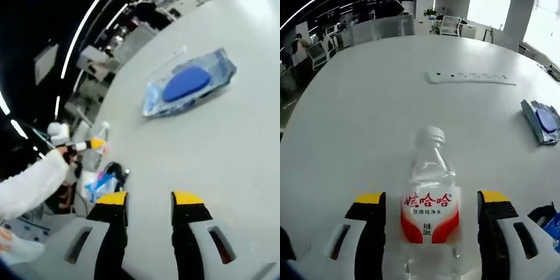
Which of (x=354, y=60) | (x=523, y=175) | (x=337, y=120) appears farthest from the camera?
(x=354, y=60)

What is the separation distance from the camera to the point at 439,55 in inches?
13.43

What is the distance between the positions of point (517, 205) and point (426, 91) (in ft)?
0.843

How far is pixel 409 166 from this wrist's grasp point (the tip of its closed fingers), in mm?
40

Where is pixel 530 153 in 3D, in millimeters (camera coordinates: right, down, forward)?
(200, 25, 156)

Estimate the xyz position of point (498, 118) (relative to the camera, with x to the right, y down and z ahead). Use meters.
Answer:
(0.147, -0.040, 0.196)

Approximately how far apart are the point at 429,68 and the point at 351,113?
220mm

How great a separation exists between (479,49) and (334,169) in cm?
72.4

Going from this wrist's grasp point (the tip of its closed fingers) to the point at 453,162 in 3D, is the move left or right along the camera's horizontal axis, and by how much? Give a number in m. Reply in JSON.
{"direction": "right", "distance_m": 0.035}

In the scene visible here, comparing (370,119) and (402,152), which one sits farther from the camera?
(370,119)

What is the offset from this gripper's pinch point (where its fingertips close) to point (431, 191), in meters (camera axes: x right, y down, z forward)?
(-0.001, -0.010, -0.039)

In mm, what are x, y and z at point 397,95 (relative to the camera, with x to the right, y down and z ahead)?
(-44, -84, 224)

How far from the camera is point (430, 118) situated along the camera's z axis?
193mm

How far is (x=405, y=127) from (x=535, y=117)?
26.3 cm

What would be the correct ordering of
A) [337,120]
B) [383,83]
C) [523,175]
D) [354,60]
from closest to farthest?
[523,175] < [337,120] < [383,83] < [354,60]

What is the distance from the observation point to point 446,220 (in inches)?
2.90

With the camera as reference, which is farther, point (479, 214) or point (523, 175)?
point (523, 175)

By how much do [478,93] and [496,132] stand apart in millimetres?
102

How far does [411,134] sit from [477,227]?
0.513ft

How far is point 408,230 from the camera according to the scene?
2.92 inches

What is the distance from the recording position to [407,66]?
29.4cm

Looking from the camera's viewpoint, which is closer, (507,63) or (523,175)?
(523,175)

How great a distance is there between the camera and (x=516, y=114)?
0.205 metres

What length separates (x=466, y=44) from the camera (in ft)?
1.566

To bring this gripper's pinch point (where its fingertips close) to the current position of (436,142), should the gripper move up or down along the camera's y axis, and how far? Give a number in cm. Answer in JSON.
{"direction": "up", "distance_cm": 4.6}

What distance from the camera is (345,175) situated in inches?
5.75

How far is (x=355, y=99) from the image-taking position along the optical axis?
225 mm
